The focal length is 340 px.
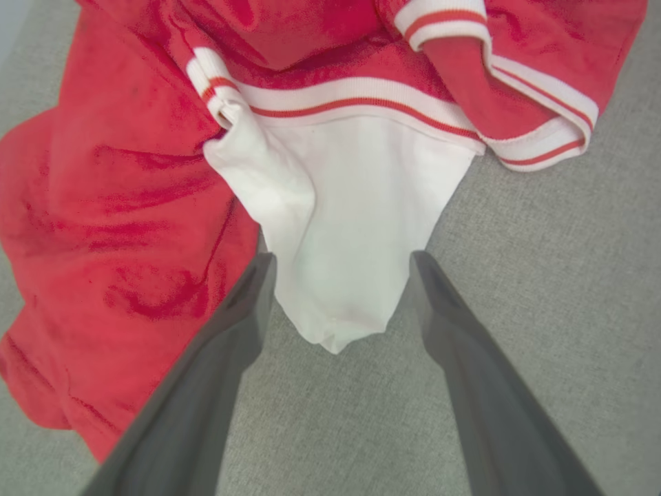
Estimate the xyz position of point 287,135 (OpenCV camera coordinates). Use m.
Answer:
(-0.022, -0.058, 0.173)

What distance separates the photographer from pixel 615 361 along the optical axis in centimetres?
16.0

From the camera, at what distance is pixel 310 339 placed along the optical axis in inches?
6.22

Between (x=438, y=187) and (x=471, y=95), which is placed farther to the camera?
(x=438, y=187)

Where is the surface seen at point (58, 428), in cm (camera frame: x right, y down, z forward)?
(-14.3, 9.5, 18.3)

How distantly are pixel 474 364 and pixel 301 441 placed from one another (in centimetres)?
13.6

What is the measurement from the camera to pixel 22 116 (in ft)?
0.730

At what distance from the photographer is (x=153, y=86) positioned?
0.468ft

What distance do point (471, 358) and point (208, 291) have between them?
0.428 ft

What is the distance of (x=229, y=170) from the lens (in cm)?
14.8

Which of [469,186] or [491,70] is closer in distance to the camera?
[491,70]

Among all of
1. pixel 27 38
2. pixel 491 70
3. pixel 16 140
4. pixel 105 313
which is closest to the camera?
pixel 491 70

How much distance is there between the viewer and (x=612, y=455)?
0.161 m

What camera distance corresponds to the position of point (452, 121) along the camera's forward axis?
0.156 metres

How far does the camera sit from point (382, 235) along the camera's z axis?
0.527ft

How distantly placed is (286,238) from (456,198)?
8.6 centimetres

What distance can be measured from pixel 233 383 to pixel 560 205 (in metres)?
0.168
